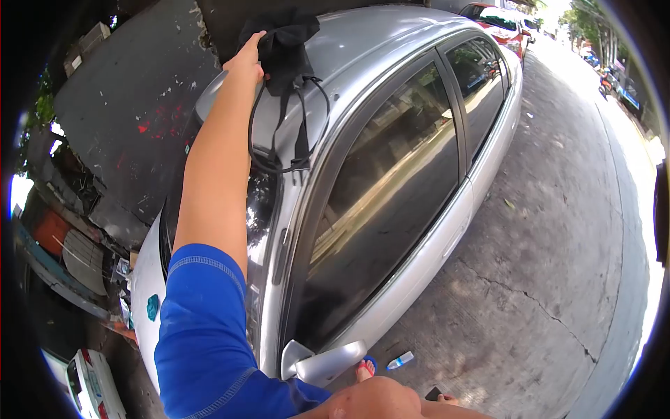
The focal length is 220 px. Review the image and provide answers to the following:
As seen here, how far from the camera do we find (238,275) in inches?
7.89

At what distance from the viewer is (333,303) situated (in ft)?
2.700

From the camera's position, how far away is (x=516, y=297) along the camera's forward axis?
1029 millimetres

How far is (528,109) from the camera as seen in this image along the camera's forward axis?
5.569 feet

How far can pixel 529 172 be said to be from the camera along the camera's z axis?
4.604ft

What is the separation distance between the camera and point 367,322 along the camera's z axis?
0.599 meters

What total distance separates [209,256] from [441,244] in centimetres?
68.0

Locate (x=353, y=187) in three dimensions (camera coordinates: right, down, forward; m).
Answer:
(0.059, -0.138, 1.155)

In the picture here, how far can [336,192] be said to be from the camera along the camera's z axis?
1.068 m

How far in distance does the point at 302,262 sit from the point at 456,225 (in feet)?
1.821

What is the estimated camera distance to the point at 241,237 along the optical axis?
9.29 inches

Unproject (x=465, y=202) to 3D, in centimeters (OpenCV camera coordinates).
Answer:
(44.3, -3.8, 68.8)

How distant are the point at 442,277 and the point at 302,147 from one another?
1.346m

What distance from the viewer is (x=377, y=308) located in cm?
60.0

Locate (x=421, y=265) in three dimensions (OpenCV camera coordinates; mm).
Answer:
(254, 167, 643)
